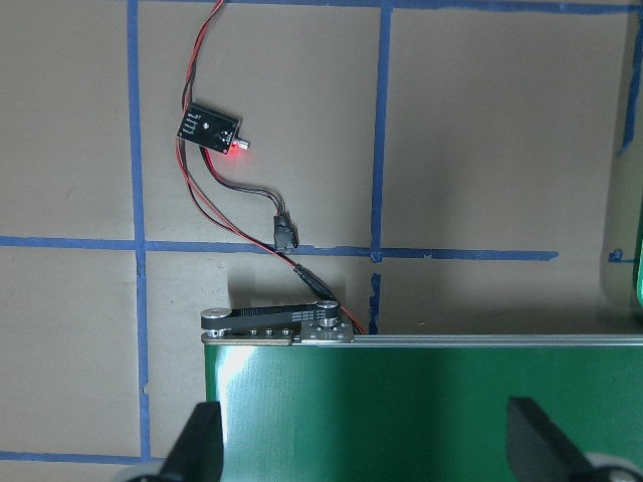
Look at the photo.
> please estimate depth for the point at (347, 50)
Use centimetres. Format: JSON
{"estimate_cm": 44.9}
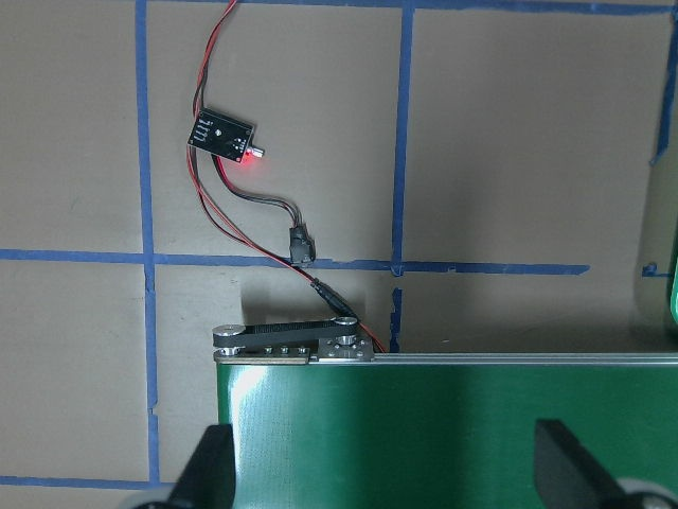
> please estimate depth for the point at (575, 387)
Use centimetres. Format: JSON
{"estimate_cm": 41.8}
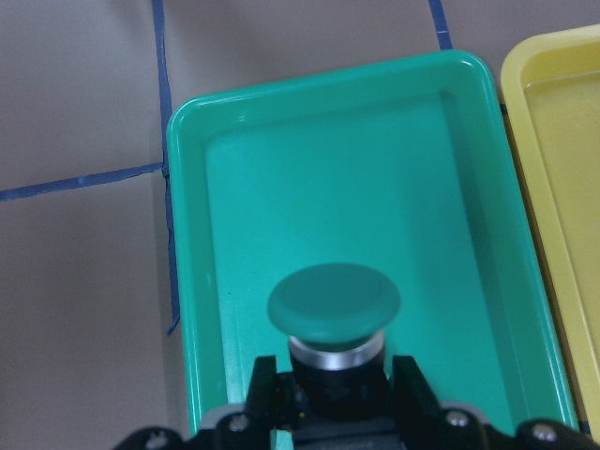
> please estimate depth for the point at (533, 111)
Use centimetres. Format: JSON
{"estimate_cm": 33.7}
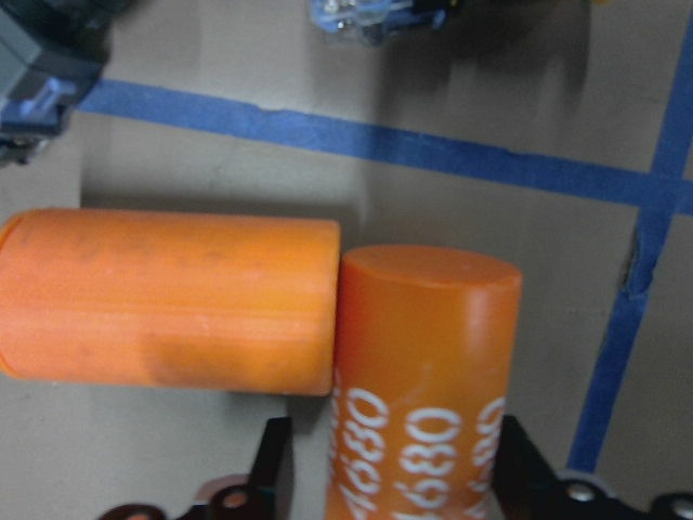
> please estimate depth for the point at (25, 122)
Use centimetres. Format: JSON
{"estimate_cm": 12.9}
